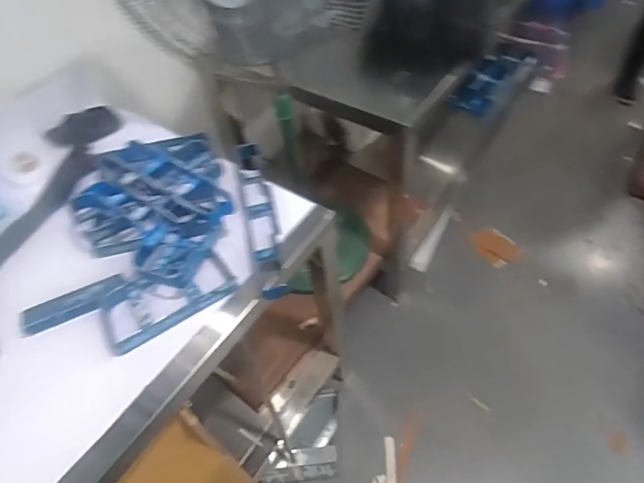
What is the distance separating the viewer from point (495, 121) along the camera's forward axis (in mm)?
1944

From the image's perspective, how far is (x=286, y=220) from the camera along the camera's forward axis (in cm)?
91.1

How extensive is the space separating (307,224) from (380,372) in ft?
2.661

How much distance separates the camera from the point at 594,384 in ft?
4.944

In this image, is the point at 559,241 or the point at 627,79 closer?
the point at 559,241

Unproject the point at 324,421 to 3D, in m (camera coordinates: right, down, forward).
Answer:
(0.009, 0.555, 1.459)

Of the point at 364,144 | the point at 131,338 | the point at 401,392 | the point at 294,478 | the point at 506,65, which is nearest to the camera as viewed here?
the point at 131,338

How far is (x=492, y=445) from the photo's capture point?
141.8 cm

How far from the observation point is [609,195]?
1.788 meters

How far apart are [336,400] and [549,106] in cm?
150.3

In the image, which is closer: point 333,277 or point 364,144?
point 333,277

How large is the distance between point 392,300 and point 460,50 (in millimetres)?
880

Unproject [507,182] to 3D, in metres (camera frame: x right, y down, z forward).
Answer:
(0.787, -0.252, 1.916)

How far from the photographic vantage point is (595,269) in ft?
5.302

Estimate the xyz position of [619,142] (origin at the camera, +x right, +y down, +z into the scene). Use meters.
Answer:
(1.197, -0.400, 1.795)

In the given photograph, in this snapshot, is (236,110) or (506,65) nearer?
(236,110)

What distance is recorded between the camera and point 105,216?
0.882 metres

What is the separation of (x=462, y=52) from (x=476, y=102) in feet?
2.746

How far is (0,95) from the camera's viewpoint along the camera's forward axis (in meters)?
1.026

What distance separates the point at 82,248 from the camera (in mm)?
879

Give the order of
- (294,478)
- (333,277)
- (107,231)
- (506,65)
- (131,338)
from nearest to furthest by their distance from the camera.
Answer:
(131,338)
(107,231)
(333,277)
(294,478)
(506,65)

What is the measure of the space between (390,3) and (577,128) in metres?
1.179

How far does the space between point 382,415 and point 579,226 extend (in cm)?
107.1
